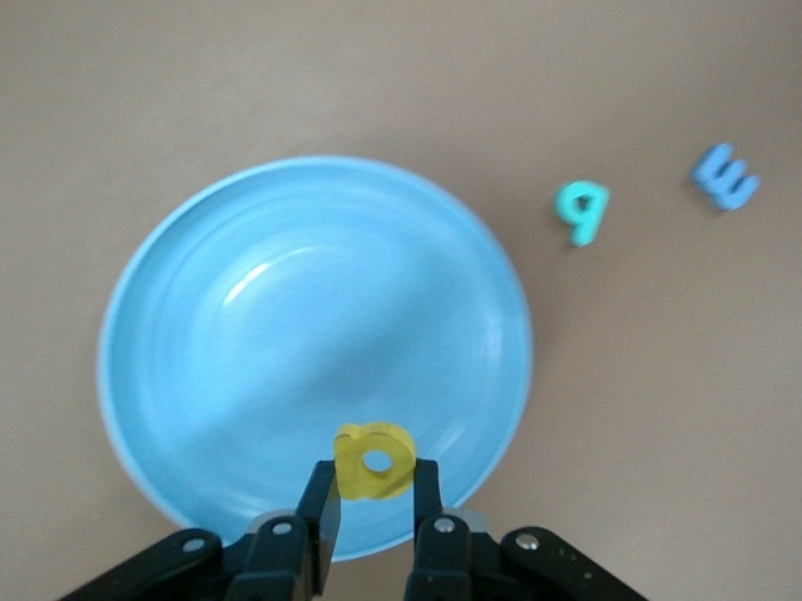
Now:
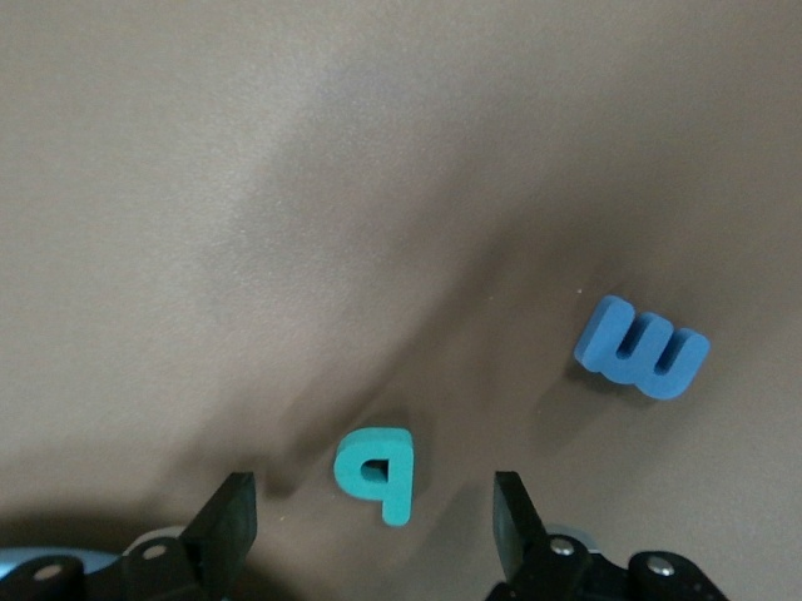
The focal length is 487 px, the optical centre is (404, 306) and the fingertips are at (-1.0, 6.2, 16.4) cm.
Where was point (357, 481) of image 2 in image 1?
[571, 206]
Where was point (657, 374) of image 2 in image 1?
[730, 193]
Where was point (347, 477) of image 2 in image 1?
[563, 206]
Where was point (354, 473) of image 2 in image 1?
[568, 204]
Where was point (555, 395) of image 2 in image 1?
[673, 192]
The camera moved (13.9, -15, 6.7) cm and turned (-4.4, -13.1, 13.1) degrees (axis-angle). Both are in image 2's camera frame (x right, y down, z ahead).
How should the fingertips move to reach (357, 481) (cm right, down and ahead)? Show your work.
In image 1: (571, 206)
Lens distortion: small
With the camera's turn undone = (571, 206) rotated by (4.4, 13.1, -13.1) degrees = (677, 99)
Disparity in y = 99 - 481 = -382 px
Pixels from centre = 99 - 306 = -207 px
Depth = (focal length * move down - pixels from centre * move ahead) / disparity = (487 * (-15) - (-207) * 6.7) / (-382) = (-7305 - (-1386.9)) / (-382) = -5918.1 / (-382) = 15.5 cm
Right of the camera = (x - centre x) * depth / focal length = (357 - 404) * 15.5 / 487 = -1.5 cm
Down from the camera = (y - centre y) * depth / focal length = (481 - 306) * 15.5 / 487 = 5.6 cm
Offset = (right, down, depth) - fingertips = (-1.5, 5.6, 15.5) - (-1.0, 6.2, 16.4) = (-0.5, -0.6, -0.9) cm
Is that point where the fingertips would close? yes
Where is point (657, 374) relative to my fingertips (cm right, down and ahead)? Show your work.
In image 1: (730, 193)
Lens distortion: small
With the camera's turn undone = (730, 193) rotated by (4.4, 13.1, -13.1) degrees = (887, 21)
Disparity in y = 21 - 374 = -353 px
Pixels from centre = 21 - 306 = -285 px
Depth = (focal length * move down - pixels from centre * move ahead) / disparity = (487 * (-15) - (-285) * 6.7) / (-353) = (-7305 - (-1909.5)) / (-353) = -5395.5 / (-353) = 15.3 cm
Right of the camera = (x - centre x) * depth / focal length = (657 - 404) * 15.3 / 487 = 7.9 cm
Down from the camera = (y - centre y) * depth / focal length = (374 - 306) * 15.3 / 487 = 2.1 cm
Offset = (right, down, depth) - fingertips = (7.9, 2.1, 15.3) - (-1.0, 6.2, 16.4) = (8.9, -4.1, -1.1) cm
Is that point where the fingertips would close? no
